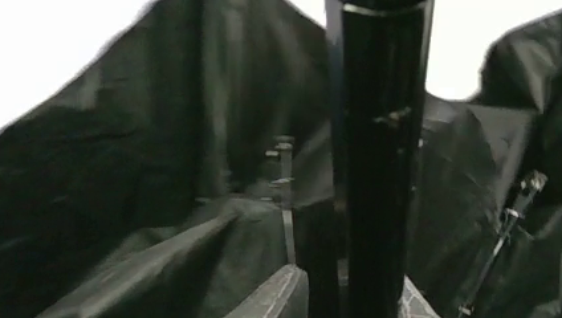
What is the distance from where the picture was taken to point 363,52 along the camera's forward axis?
0.068 meters

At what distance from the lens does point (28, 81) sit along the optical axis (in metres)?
0.443

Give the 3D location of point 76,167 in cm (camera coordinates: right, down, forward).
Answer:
(-10.1, 0.5, 30.5)

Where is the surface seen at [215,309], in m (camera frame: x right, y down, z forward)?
(-0.030, 0.070, 0.266)

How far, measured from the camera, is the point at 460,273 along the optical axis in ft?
0.831

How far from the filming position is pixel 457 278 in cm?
25.2

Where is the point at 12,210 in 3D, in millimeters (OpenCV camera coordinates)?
(-126, 25, 291)

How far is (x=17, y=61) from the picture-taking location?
43.7cm

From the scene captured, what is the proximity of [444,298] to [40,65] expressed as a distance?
343mm

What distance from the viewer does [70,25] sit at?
0.468 metres

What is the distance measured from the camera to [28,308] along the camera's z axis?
0.288m

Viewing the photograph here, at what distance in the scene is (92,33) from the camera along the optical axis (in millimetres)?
482

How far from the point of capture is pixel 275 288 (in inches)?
4.85
